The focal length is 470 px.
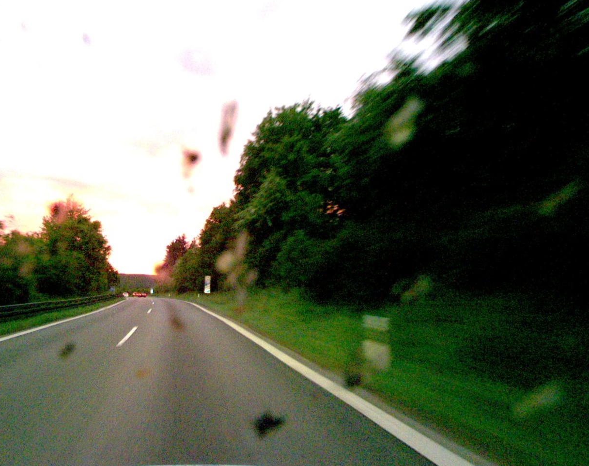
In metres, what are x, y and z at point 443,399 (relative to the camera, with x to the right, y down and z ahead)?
(1.68, 1.94, 5.92)

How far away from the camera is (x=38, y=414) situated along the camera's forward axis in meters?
5.02

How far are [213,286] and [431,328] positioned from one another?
63853 mm

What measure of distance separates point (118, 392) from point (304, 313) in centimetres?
1324

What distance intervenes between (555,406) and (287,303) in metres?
17.4

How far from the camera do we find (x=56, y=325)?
18657mm

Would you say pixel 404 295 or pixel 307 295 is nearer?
pixel 404 295

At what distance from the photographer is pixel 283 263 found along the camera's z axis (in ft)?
99.2

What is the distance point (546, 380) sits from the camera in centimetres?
577

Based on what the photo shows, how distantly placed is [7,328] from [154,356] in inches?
342

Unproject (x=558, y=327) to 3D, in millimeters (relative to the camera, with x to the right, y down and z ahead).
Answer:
(3805, 1442, 8073)

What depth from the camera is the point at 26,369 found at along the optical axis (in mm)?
7992

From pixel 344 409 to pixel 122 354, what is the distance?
6339 millimetres

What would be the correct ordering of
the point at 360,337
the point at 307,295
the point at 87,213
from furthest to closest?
the point at 87,213 > the point at 307,295 > the point at 360,337

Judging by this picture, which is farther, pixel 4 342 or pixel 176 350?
pixel 4 342

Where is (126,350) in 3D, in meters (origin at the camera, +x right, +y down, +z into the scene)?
(-4.19, 2.87, 10.95)

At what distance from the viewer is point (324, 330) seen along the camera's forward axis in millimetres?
11537

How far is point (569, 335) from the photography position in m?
6.72

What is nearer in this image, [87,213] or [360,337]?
[360,337]

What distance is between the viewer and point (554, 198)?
800 cm

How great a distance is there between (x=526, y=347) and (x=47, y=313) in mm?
20421

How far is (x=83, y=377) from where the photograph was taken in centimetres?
739

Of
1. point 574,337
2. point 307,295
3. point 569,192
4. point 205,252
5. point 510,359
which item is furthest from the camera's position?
point 205,252
